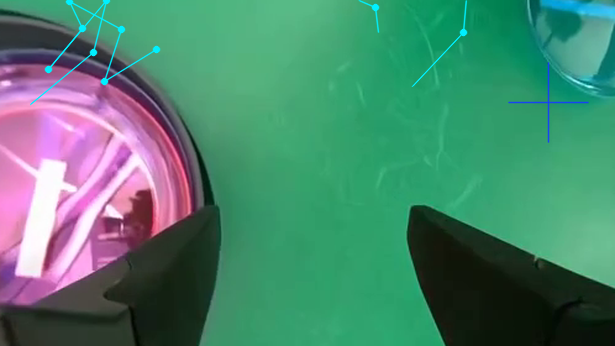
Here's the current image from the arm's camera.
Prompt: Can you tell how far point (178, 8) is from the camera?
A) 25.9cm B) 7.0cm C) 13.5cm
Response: A

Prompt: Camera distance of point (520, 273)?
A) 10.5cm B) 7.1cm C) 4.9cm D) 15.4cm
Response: B

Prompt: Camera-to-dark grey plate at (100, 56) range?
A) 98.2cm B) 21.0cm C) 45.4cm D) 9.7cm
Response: B

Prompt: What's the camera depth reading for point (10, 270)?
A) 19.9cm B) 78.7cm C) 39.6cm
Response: A

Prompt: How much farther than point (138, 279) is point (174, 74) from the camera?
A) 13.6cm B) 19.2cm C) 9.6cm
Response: B

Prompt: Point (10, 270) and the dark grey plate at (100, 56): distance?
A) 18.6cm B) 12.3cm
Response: B

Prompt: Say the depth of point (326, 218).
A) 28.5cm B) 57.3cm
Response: A

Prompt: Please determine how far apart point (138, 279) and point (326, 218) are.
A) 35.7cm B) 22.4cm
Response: B

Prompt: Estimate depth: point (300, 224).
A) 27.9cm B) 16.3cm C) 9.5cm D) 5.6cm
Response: A

